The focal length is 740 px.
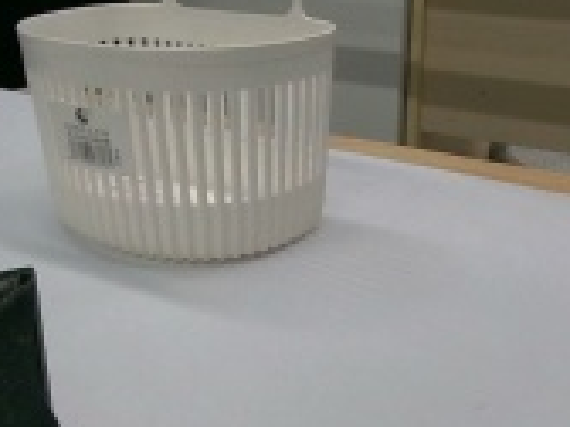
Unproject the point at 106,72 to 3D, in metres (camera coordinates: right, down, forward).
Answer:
(-0.074, -0.059, 0.317)

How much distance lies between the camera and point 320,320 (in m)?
0.30

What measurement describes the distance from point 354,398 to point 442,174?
245 mm

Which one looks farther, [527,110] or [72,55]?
[527,110]

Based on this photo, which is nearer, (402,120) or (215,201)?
(215,201)

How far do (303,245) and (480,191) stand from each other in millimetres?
131

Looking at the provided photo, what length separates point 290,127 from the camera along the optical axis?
339 millimetres

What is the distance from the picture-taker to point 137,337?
29.3cm

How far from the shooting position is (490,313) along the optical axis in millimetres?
306

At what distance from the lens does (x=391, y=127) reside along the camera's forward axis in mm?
1607

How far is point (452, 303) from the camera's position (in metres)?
0.31

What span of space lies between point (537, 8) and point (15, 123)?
109.3cm

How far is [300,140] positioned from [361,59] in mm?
1288

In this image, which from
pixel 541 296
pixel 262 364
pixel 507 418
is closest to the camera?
pixel 507 418

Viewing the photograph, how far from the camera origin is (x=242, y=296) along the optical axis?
0.32m

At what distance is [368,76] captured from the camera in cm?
159.3

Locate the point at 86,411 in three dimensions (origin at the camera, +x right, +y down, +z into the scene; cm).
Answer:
(-6.7, 6.7, 24.9)

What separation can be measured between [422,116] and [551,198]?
119.3 cm

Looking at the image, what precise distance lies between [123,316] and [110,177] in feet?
0.23

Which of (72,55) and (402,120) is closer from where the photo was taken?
(72,55)

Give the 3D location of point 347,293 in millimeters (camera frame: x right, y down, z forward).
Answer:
(28, 35, 324)

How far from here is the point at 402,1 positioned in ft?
4.91

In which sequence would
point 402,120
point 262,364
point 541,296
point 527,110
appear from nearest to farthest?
point 262,364 < point 541,296 < point 527,110 < point 402,120
